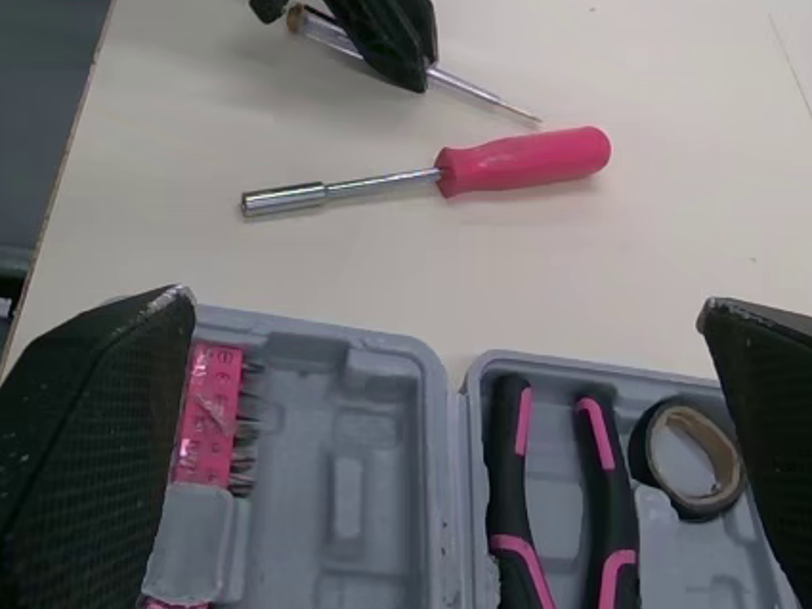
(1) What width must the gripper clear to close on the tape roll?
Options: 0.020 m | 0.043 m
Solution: 0.043 m
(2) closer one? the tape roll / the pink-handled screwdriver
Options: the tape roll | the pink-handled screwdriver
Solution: the tape roll
